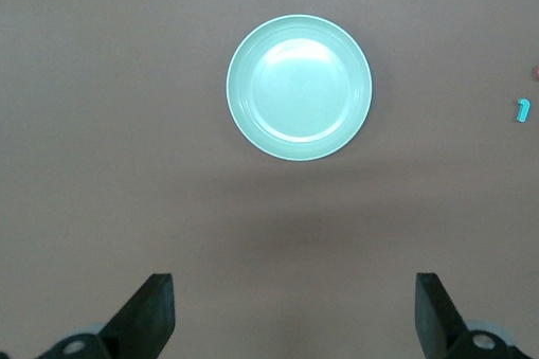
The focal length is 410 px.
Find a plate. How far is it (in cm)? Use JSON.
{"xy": [299, 75], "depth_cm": 57.4}
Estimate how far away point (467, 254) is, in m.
0.615
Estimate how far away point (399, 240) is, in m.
0.611
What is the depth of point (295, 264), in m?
0.613
